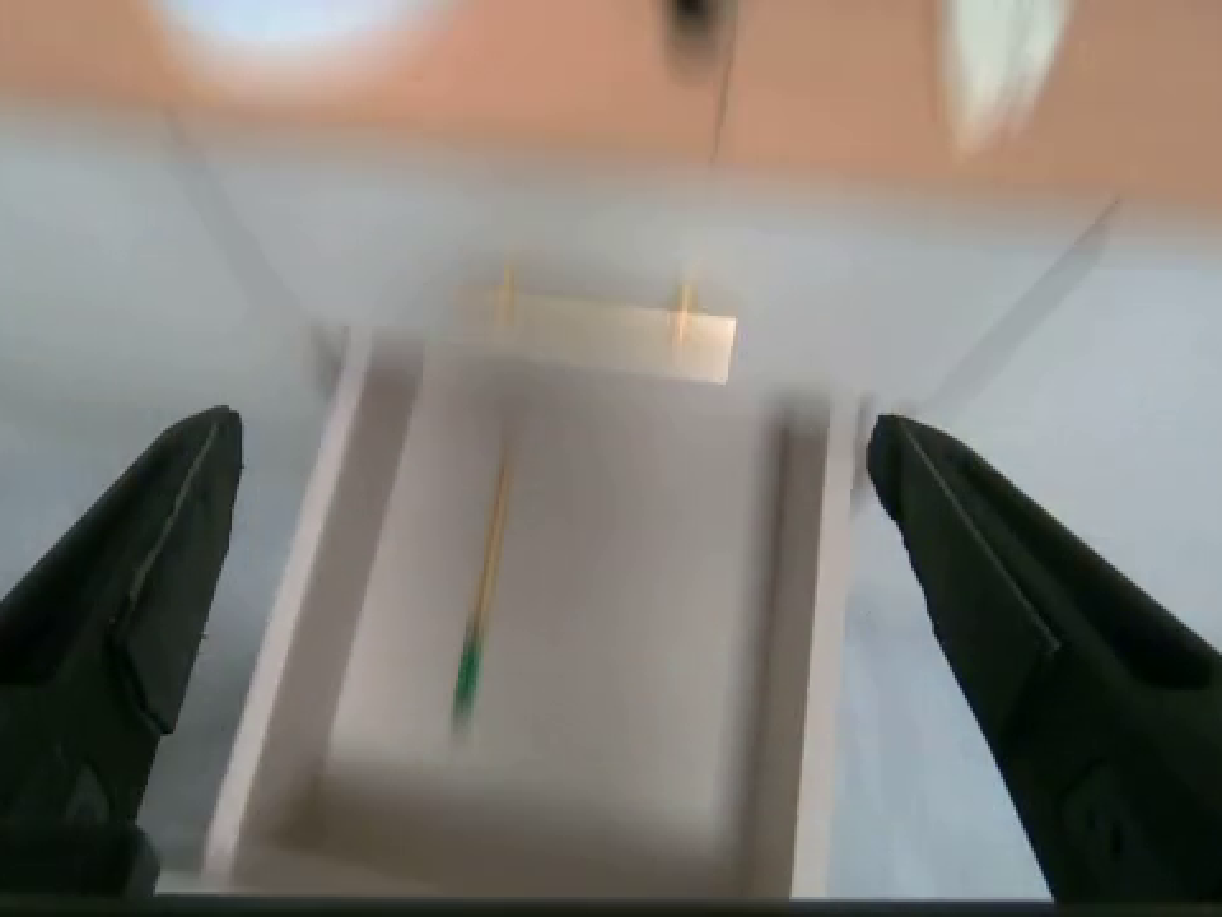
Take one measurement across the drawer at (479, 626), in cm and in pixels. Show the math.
Physical size: about 37.5 cm
Endpoints: (273, 610), (836, 656)
Size in pixels = sqrt((836 - 273)^2 + (656 - 610)^2) = 565 px
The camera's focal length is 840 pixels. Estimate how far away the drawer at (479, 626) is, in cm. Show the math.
Depth = focal length * physical size / size in pixels = 840 * 37.5 / 565 = 55.8 cm
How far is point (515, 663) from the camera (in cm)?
64.4
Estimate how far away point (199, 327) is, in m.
0.516
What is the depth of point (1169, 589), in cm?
65.8
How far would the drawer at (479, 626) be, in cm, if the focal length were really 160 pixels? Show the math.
Depth = focal length * physical size / size in pixels = 160 * 37.5 / 565 = 10.6 cm
